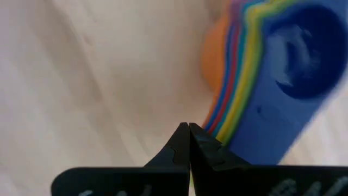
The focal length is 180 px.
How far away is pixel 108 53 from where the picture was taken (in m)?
0.145

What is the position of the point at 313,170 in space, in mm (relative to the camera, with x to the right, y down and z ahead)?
(28, 14, 35)

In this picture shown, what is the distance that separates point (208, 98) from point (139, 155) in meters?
0.082

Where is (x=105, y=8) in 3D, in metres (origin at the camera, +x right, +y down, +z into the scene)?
(-0.054, -0.074, 0.141)

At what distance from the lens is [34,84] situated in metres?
0.138

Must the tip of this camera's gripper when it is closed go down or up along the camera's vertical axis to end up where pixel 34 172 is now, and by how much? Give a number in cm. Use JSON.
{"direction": "down", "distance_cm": 4.3}

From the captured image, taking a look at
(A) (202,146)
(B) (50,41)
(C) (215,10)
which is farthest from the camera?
(C) (215,10)

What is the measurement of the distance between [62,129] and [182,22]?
0.137 meters

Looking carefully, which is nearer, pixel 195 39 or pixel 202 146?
pixel 202 146

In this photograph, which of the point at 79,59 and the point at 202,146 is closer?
the point at 202,146

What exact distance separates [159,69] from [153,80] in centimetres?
1.1

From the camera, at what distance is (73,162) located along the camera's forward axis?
0.149m

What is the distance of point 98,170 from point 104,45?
5.16 inches

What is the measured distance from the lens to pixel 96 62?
0.145 metres

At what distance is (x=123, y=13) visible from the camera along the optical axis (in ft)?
0.473

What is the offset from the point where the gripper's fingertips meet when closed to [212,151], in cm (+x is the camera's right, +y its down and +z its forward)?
(0.5, 0.2, -4.1)

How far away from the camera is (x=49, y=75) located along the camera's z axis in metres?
0.139

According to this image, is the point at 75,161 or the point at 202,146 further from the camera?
the point at 75,161

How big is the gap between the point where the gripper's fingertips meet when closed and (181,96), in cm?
5.5

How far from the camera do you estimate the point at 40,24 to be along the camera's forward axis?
0.442ft

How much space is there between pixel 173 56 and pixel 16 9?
12.4 cm

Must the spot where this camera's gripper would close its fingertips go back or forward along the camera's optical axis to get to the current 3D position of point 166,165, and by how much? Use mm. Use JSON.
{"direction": "back", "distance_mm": 51}

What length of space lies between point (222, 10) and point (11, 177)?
0.749 ft

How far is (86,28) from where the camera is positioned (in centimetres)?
14.1

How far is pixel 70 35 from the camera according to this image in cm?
13.9

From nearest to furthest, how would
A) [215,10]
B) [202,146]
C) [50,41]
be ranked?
[202,146] → [50,41] → [215,10]

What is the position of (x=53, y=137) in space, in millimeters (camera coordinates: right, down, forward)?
(-99, 32, 145)
